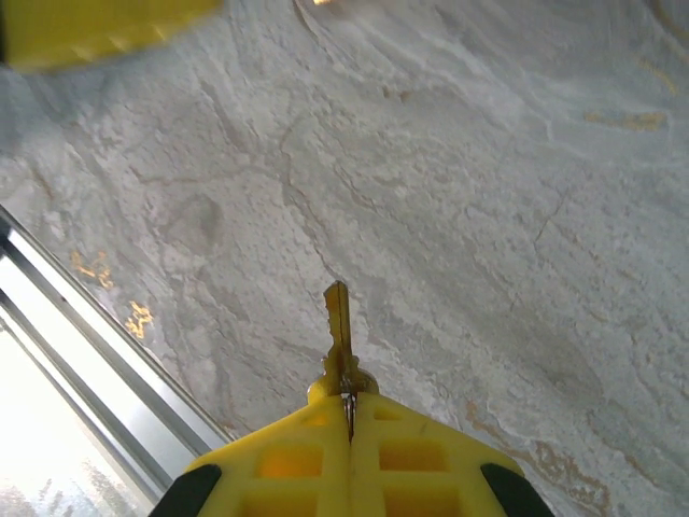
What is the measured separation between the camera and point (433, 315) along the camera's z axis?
162 millimetres

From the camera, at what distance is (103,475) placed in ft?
0.742

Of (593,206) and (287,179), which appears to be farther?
(287,179)

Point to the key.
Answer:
(338, 324)

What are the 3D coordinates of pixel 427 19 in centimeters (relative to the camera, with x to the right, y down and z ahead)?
(3.2, -9.4, 16.4)

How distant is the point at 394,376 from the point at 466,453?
10.3 cm

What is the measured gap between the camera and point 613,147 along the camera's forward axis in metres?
0.140

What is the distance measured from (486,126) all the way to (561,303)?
0.069m

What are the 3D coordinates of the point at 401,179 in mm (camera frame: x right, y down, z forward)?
(22, -32, 167)

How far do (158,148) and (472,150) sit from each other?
0.156 metres

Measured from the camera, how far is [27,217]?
25.5 cm

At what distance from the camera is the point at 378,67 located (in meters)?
0.172

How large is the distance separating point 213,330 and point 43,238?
13.5cm

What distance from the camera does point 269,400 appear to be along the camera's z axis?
18.8 centimetres

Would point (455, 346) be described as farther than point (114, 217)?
No

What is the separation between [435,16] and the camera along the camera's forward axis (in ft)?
0.535

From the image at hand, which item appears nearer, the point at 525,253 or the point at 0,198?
the point at 525,253

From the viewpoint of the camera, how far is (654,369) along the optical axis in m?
0.135
